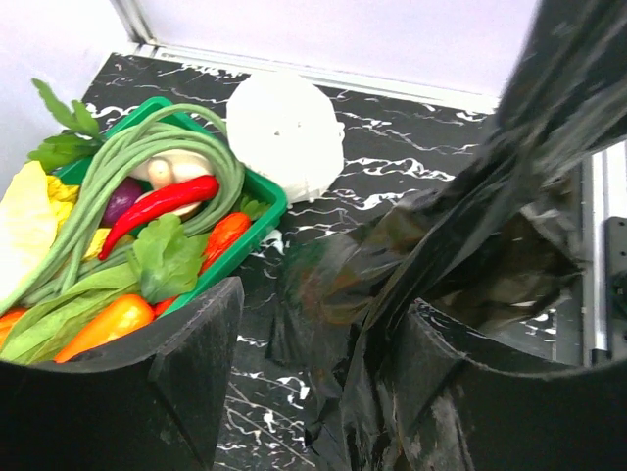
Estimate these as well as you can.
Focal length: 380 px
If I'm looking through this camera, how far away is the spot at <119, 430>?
6.5 cm
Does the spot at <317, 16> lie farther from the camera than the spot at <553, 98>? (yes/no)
yes
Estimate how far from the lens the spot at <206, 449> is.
10.7 cm
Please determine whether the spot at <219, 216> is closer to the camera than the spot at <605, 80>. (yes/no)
no
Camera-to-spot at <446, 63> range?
55.2 cm
